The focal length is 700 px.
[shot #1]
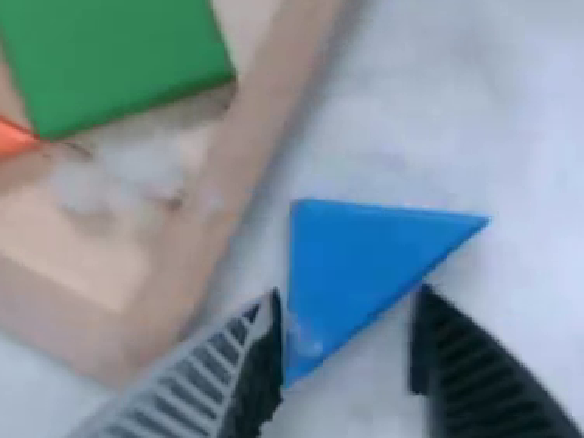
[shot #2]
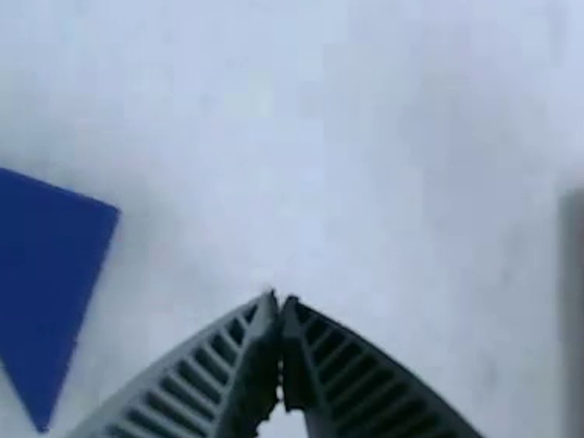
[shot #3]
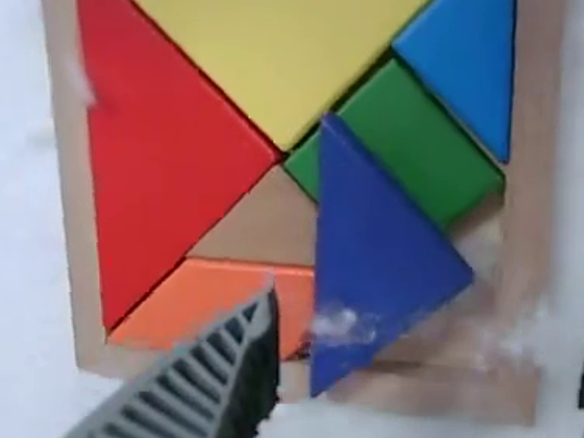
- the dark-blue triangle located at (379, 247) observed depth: 15 cm
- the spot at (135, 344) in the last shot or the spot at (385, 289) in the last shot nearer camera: the spot at (385, 289) in the last shot
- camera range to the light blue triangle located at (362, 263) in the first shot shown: 11 cm
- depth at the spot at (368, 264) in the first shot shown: 11 cm
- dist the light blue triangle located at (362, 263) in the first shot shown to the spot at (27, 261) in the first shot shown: 6 cm
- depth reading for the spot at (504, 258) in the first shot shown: 12 cm
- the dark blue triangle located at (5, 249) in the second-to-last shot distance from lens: 14 cm
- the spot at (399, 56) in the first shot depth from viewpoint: 12 cm
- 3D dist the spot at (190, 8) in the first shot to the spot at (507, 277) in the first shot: 7 cm
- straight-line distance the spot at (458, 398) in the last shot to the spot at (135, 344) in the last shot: 8 cm
